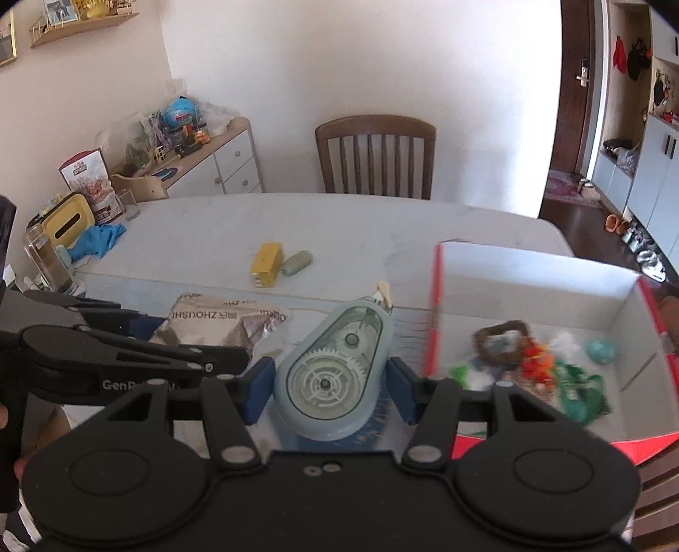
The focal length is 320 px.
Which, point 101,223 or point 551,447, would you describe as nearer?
point 551,447

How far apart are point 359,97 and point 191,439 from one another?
1215mm

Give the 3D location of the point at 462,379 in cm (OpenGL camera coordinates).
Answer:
(12.4, -8.6, -27.8)

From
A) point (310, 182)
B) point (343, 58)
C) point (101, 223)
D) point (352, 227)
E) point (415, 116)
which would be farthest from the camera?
point (310, 182)

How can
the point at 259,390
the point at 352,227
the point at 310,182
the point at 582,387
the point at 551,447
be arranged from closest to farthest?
the point at 551,447 → the point at 259,390 → the point at 582,387 → the point at 352,227 → the point at 310,182

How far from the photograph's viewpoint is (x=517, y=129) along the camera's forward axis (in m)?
0.971

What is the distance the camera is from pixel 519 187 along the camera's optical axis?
3.739 ft

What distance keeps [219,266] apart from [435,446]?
518 mm

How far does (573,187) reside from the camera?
210.2 cm

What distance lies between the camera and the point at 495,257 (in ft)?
1.039

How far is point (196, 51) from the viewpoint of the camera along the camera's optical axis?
0.982 metres

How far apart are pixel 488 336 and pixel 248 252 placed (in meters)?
0.409

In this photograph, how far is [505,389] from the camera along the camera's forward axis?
0.083 m

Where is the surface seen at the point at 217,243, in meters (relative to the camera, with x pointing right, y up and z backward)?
(-0.224, 0.090, -0.577)

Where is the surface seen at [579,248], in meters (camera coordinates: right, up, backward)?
(1.595, 0.272, -1.578)

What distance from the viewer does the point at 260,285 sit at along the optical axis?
1.550ft

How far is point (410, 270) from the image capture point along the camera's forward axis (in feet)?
1.521

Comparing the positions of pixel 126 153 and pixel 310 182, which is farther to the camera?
pixel 310 182

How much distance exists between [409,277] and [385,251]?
71 mm

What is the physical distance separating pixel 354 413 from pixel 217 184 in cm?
113.1

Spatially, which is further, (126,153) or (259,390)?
(126,153)

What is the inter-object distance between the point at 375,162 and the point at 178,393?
4.087 ft

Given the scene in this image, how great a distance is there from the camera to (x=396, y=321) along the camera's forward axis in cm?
39.7
